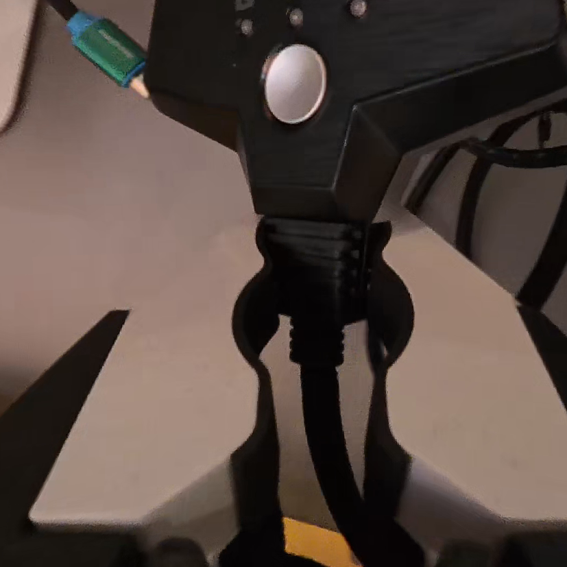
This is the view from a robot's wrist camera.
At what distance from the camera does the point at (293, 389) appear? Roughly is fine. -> Roughly 30 cm.
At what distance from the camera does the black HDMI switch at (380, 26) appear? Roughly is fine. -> Roughly 9 cm.
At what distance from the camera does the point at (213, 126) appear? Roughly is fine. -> Roughly 12 cm.
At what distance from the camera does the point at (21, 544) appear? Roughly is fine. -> Roughly 6 cm.
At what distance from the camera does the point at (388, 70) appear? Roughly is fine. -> Roughly 9 cm.
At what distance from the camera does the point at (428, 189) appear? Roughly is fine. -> Roughly 27 cm.
